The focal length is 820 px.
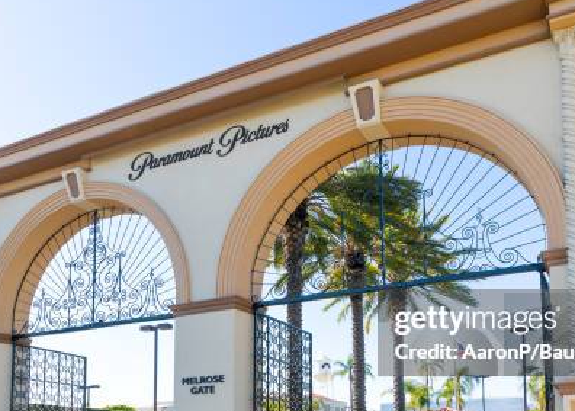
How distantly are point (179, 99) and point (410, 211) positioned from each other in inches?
426

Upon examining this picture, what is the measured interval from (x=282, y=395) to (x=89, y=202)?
276 inches

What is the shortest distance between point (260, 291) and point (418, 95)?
5505 mm

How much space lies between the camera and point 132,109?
19.7 meters

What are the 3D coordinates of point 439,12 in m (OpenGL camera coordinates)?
(2.85, 3.62, -15.53)

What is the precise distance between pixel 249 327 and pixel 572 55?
8.48m

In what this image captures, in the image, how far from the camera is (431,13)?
15.6 meters

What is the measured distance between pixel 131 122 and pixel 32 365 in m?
7.77

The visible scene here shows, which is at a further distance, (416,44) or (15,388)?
(15,388)

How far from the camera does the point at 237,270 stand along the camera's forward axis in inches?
691

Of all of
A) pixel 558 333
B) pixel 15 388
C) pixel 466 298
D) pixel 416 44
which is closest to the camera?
pixel 558 333

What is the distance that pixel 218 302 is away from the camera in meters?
17.3

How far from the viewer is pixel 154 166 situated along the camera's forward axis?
19681mm

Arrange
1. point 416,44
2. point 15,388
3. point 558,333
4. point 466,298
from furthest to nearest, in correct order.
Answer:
point 466,298 → point 15,388 → point 416,44 → point 558,333

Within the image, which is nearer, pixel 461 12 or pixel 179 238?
pixel 461 12

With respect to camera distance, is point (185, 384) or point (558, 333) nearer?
point (558, 333)

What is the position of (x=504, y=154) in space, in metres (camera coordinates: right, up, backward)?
(3.91, 0.92, -14.85)

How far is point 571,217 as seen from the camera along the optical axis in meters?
13.4

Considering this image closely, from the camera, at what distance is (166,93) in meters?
19.0

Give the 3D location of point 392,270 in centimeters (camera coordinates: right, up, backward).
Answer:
(359, -223, -2802)

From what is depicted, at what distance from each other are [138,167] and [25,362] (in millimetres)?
6774

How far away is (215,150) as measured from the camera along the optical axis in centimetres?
1872

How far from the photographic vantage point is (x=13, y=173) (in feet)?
72.7
